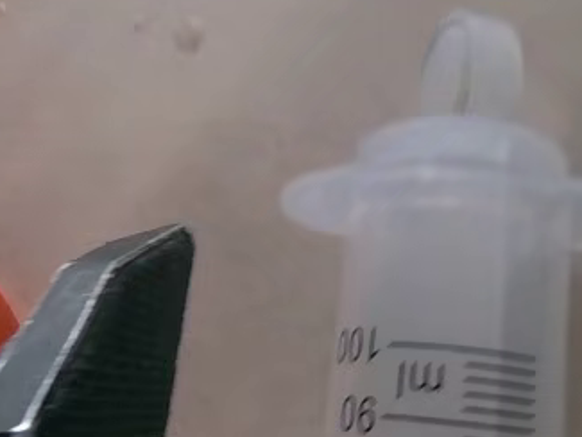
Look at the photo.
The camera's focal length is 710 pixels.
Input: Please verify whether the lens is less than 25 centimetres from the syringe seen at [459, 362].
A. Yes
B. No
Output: A. Yes
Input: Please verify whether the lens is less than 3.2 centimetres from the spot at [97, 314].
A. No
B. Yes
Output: A. No
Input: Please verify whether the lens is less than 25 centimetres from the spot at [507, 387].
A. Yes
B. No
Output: A. Yes
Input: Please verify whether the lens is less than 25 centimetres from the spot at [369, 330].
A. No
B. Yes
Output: B. Yes
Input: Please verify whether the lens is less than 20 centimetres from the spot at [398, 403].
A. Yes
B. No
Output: A. Yes
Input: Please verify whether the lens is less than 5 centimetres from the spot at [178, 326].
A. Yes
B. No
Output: B. No
